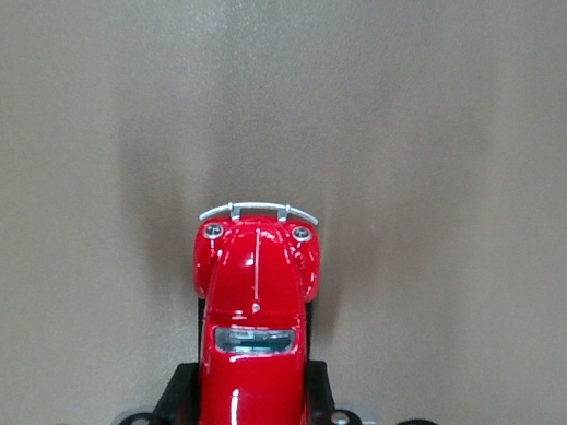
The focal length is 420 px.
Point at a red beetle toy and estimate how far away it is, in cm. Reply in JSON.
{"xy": [255, 259], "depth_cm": 14.0}
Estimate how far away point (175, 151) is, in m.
0.160
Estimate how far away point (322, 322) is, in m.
0.174
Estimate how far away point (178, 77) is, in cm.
15.5
